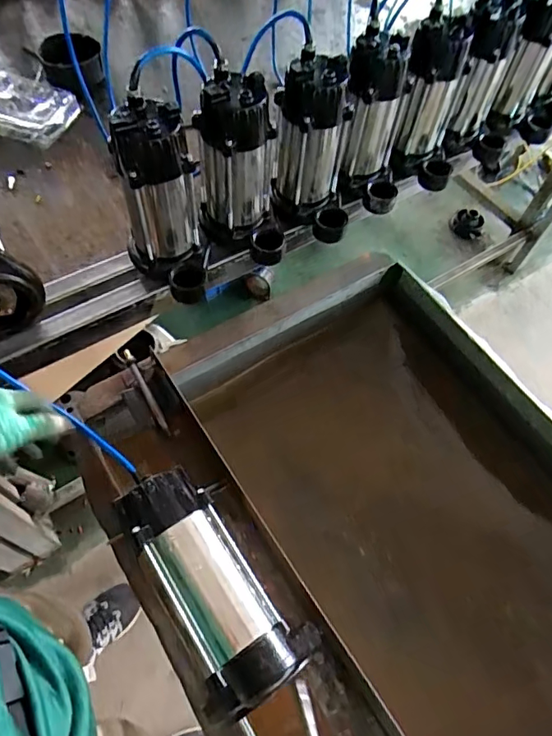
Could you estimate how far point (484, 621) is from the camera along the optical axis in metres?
0.678

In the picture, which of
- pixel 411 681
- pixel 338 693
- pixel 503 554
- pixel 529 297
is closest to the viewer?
pixel 338 693

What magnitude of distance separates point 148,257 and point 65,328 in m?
0.159

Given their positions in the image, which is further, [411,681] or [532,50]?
[532,50]

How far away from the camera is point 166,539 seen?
49.7 cm

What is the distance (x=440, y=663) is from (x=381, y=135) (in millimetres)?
798

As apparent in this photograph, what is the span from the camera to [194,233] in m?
0.758

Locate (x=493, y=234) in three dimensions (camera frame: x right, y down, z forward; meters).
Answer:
(0.878, -0.539, 2.023)

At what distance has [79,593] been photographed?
4.155ft

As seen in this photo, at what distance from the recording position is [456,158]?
1.012 m

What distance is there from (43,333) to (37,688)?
0.479m

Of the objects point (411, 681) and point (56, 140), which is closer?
point (411, 681)

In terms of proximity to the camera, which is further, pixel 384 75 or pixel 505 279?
pixel 505 279

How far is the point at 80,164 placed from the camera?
2.967 ft

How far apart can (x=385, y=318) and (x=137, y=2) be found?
994 mm

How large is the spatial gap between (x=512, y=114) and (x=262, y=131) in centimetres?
63.8

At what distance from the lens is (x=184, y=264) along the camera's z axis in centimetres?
75.5

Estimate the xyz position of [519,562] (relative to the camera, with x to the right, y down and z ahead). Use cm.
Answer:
(34.6, 27.6, 71.1)

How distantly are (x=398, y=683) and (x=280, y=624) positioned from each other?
0.968ft

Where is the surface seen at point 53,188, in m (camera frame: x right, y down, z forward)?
(-0.389, -0.314, 0.876)

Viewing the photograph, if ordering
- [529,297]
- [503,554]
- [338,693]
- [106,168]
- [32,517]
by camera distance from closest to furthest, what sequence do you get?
1. [338,693]
2. [503,554]
3. [106,168]
4. [32,517]
5. [529,297]

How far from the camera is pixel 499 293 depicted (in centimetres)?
189.0

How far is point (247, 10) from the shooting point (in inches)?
52.37
